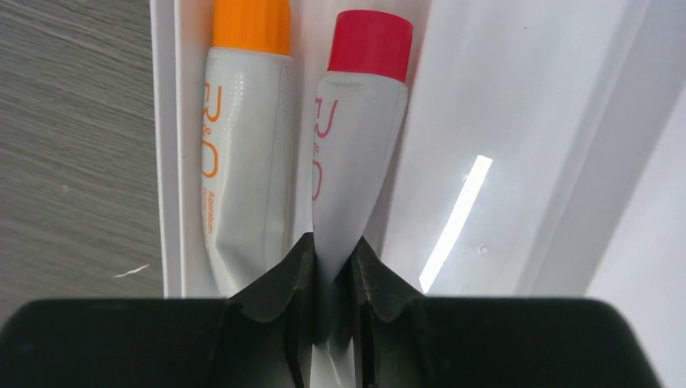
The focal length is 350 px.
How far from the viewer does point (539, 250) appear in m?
0.162

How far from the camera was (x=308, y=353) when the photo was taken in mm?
92

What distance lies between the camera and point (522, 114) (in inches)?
5.61

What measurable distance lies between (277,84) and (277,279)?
73 millimetres

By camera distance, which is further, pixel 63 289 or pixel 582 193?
pixel 63 289

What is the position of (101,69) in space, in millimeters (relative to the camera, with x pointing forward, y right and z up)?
(159, -109, 59)

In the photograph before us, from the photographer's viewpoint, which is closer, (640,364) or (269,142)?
(640,364)

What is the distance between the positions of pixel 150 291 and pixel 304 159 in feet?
0.409

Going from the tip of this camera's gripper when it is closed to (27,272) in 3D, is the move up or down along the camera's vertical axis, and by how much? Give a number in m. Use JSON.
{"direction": "down", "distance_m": 0.026}

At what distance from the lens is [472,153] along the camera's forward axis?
150 mm

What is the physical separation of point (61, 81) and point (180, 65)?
0.069 metres

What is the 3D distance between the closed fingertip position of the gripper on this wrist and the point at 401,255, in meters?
0.041

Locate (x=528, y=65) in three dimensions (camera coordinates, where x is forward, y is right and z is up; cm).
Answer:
(13.6, 7.5, 5.2)

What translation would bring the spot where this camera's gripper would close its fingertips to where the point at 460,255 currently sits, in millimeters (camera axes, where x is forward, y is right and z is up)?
(18, 61, -9)

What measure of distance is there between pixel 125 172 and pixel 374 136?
0.137 meters

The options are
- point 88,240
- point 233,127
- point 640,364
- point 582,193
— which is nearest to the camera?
point 640,364

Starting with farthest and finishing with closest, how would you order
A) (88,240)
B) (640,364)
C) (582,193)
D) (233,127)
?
(88,240)
(582,193)
(233,127)
(640,364)

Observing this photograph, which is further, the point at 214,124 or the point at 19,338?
the point at 214,124

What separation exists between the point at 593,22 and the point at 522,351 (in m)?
0.148

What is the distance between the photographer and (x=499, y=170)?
0.497 feet

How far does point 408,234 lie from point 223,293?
0.088 metres

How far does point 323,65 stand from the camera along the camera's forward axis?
143 millimetres

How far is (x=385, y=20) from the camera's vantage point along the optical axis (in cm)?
10.7

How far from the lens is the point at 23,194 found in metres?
0.188

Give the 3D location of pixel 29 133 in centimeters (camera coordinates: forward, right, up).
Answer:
(17.4, -15.6, 3.3)

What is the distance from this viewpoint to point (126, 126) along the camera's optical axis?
0.548 feet

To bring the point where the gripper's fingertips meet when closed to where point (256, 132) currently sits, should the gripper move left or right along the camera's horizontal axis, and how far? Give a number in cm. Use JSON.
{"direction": "left", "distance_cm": 2.8}
